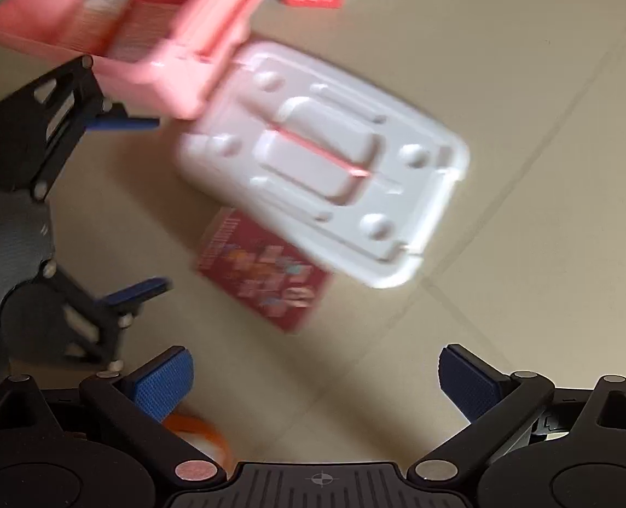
Question: Which of the point at column 129, row 51 and the point at column 609, row 319 is at the front, depth-wise?
Options: the point at column 609, row 319 | the point at column 129, row 51
Answer: the point at column 129, row 51

Question: From the camera, how far is the point at column 235, row 65?
Options: 4243 mm | 1968 mm | 424 mm | 913 mm
Answer: 424 mm

Question: depth check: the point at column 301, row 254 vs the point at column 516, row 143, which is farther
Options: the point at column 301, row 254 | the point at column 516, row 143
Answer: the point at column 516, row 143

Question: So how far away from us is the point at column 140, row 134 in this picture?
Options: 113 mm | 430 mm | 220 mm | 58 mm
Answer: 430 mm

Question: Estimate how far from the lens the point at column 609, row 95 is.
Options: 719 mm | 271 mm | 442 mm
Answer: 442 mm

Question: Give the 3D distance separating the point at column 235, row 65 and the point at column 301, row 254.
Options: 242 mm | 455 mm | 129 mm
Answer: 242 mm

Question: If you measured straight from the point at column 140, row 134 to the point at column 609, row 319 with a ruler, what would you get?
Options: 4320 mm | 618 mm | 2260 mm | 1182 mm
Answer: 618 mm

